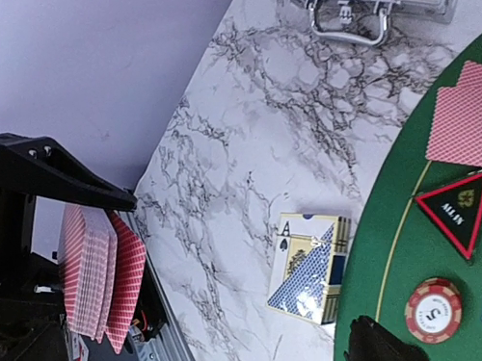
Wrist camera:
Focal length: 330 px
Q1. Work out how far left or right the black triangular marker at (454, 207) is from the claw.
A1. 168 millimeters to the right.

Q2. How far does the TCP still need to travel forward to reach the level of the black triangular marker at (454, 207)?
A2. The black triangular marker at (454, 207) is 91 millimeters ahead.

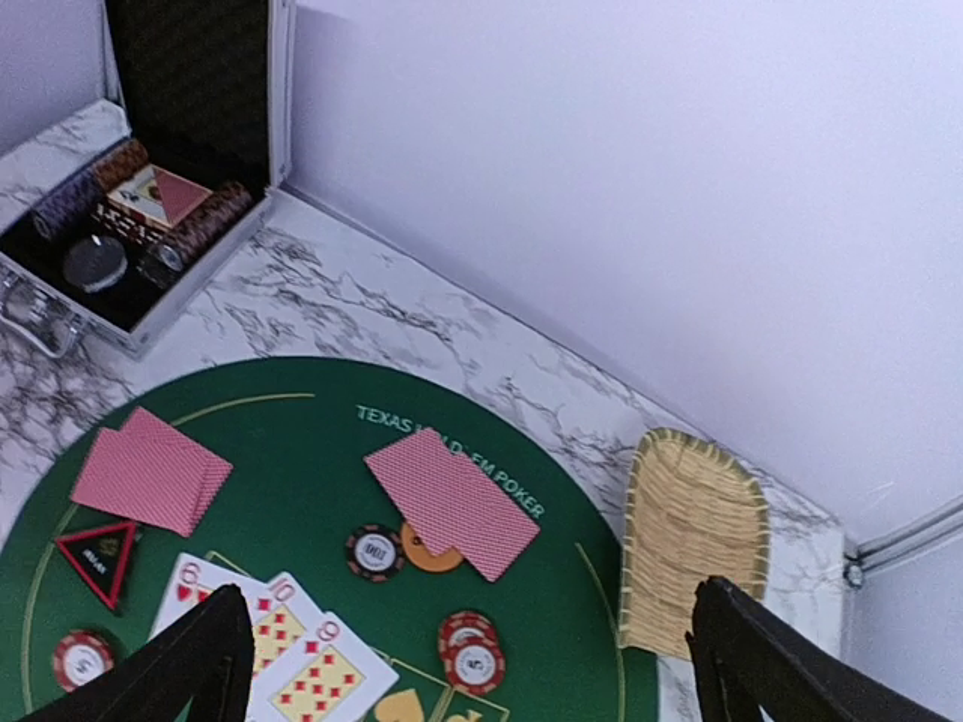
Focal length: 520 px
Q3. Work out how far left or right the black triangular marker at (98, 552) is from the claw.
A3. 236 millimeters to the left.

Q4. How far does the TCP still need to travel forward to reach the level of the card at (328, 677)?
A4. The card at (328, 677) is 98 millimeters ahead.

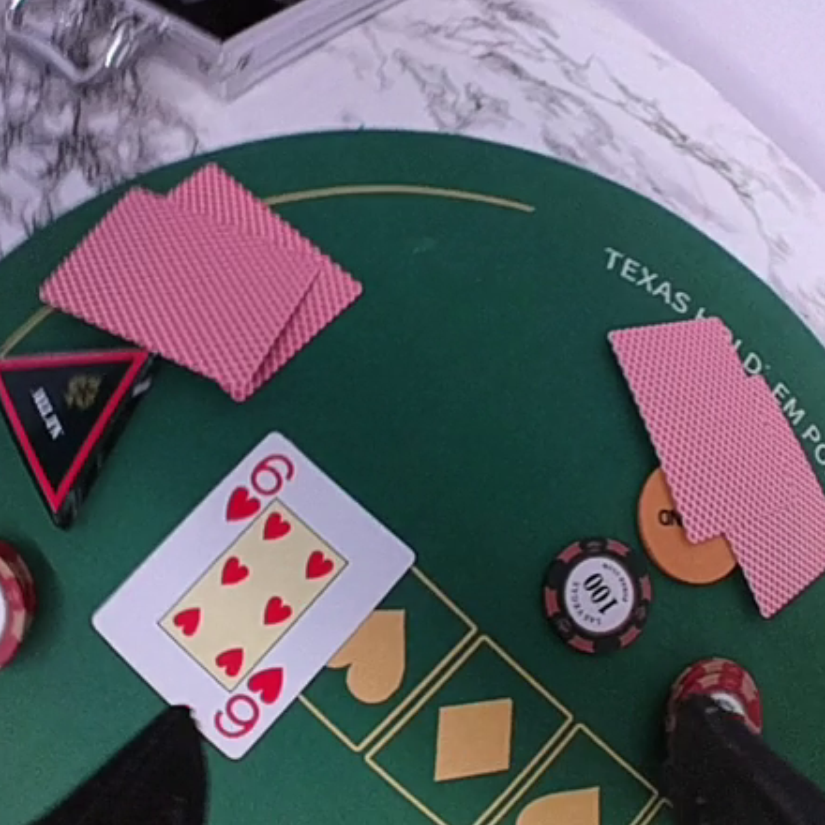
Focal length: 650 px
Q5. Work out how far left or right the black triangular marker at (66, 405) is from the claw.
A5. 120 millimeters to the left.

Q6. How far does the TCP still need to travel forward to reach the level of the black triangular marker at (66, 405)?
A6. The black triangular marker at (66, 405) is 110 millimeters ahead.

